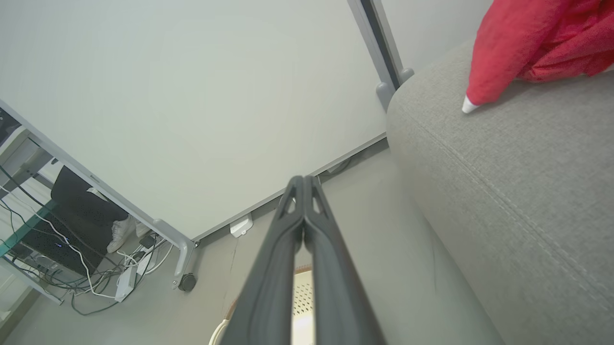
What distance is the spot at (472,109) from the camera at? Its depth is about 25.8 centimetres.
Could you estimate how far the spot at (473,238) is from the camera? About 23.5 centimetres from the camera.
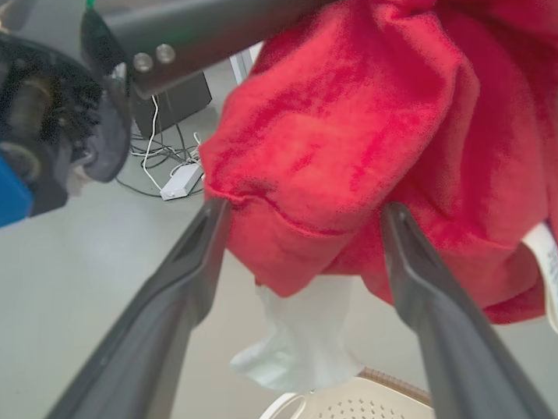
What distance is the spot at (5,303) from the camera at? Its depth is about 106.4 centimetres.
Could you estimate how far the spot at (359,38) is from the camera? About 9.6 centimetres from the camera.
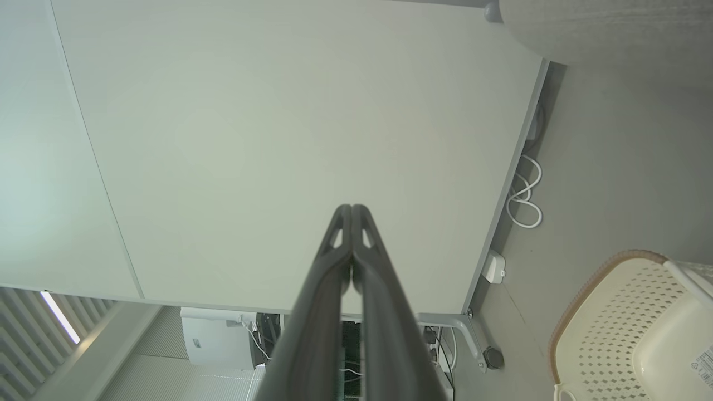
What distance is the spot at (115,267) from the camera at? Its depth is about 93.2 centimetres.
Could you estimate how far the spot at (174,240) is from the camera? About 87.1 centimetres from the camera.
